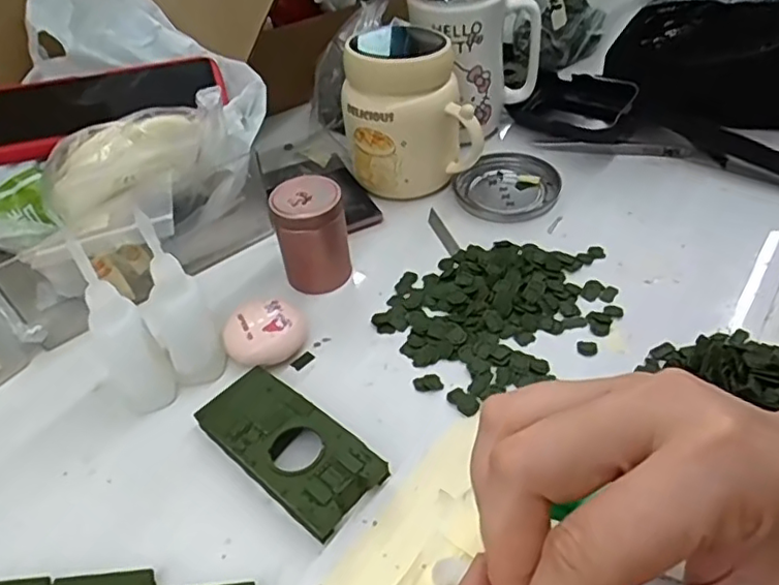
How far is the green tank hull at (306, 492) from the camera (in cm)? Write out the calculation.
Edges: (229, 386), (354, 505)
Real size ≈ 8.9 cm
Size in the image = sqrt((354 - 229)^2 + (505 - 386)^2) = 173 px
Focal length ≈ 630 px
Distance = focal length * real size / size in the image = 630 * 8.9 / 173 = 32.4 cm
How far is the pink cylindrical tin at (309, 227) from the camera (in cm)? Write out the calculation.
Edges: (301, 175), (318, 294)
Real size ≈ 7.7 cm
Size in the image = sqrt((318 - 301)^2 + (294 - 175)^2) = 120 px
Distance = focal length * real size / size in the image = 630 * 7.7 / 120 = 40.4 cm
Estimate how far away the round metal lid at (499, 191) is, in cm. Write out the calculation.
Edges: (452, 187), (561, 187)
Real size ≈ 8.4 cm
Size in the image = 561 - 452 = 109 px
Distance = focal length * real size / size in the image = 630 * 8.4 / 109 = 48.6 cm
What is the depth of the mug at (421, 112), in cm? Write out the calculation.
Edges: (412, 25), (412, 200)
Real size ≈ 13.2 cm
Size in the image = 200 - 25 = 175 px
Distance = focal length * real size / size in the image = 630 * 13.2 / 175 = 47.5 cm
